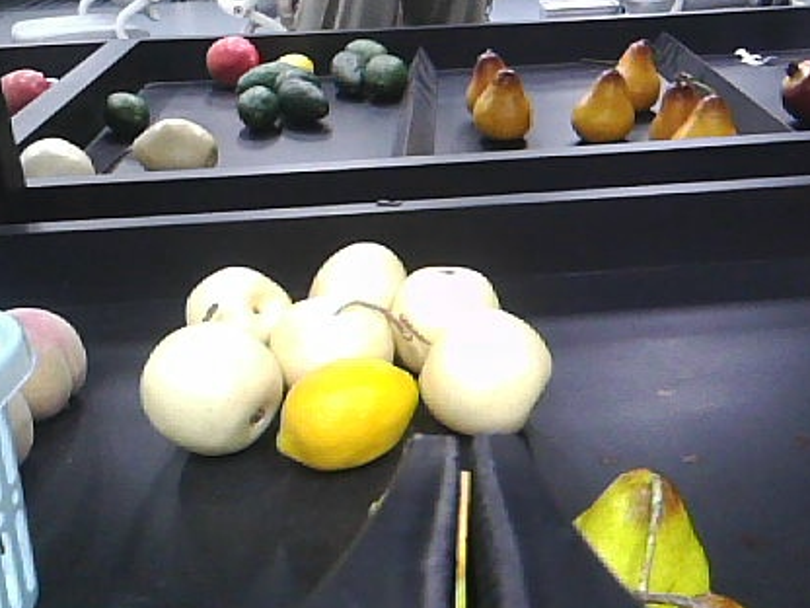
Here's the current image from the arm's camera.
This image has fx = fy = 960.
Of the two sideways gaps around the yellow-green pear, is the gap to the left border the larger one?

yes

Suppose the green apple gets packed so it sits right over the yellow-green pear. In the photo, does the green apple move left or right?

right

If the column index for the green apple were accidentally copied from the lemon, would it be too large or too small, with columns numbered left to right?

too large

